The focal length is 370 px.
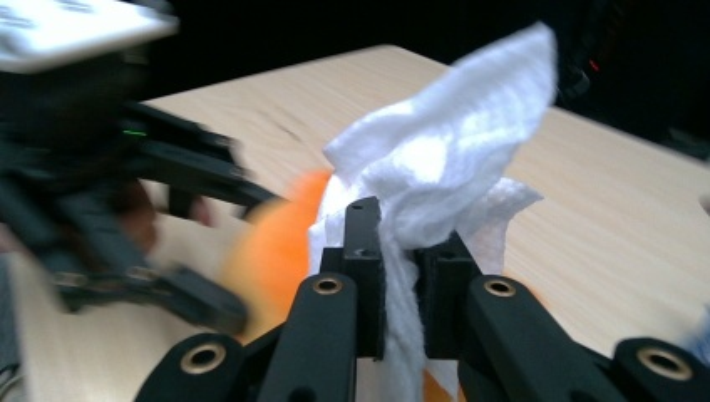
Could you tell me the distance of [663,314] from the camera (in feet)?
0.82

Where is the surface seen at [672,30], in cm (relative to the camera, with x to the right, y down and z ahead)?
(123.4, -66.0, 140.7)

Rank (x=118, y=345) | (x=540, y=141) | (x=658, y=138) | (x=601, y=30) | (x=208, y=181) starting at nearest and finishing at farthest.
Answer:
(x=208, y=181), (x=118, y=345), (x=540, y=141), (x=658, y=138), (x=601, y=30)

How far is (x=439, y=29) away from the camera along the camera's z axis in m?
1.34

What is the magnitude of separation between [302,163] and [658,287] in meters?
0.32

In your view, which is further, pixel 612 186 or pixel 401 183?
pixel 612 186

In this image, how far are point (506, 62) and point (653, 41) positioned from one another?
1924 millimetres

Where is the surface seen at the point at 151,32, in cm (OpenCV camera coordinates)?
(-8.8, -7.3, 15.6)

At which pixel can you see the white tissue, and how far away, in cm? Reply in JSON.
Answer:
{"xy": [444, 168], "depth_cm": 8.5}

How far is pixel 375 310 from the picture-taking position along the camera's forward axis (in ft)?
0.25

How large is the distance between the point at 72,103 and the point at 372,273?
0.478 feet

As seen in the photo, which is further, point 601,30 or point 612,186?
point 601,30

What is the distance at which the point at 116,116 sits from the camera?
6.67 inches

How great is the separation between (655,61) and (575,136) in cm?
150.5

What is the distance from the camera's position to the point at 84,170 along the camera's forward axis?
0.15 meters

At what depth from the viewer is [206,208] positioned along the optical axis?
0.725 ft

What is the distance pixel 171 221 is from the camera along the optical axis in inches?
11.93

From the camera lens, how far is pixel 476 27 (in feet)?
4.94
